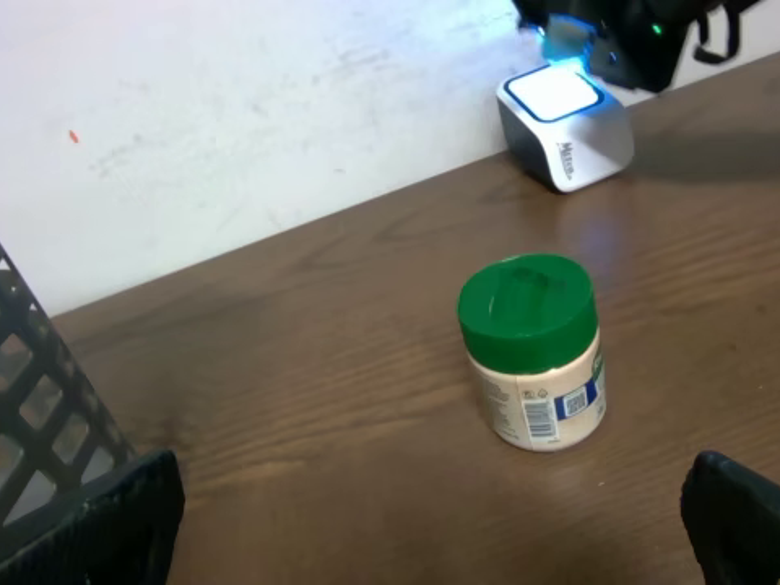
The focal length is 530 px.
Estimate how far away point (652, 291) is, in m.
0.357
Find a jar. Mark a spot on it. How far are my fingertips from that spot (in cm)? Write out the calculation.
Where the fingertips would meet: at (422, 479), depth ≈ 9.5 cm
Jar: at (527, 309), depth ≈ 24.7 cm
Ahead = object depth - fingertip depth = 24.7 - 9.5 = 15.2 cm
Right of the fingertips ≈ 4.7 cm
Down from the fingertips ≈ -2.6 cm
Straight-line distance = √(ahead² + right² + down²) = √(15.2² + 4.7² + (-2.6)²) = 16.1 cm
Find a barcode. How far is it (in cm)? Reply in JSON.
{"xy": [541, 423], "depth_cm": 26.2}
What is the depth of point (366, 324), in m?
0.417
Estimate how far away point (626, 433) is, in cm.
27.6
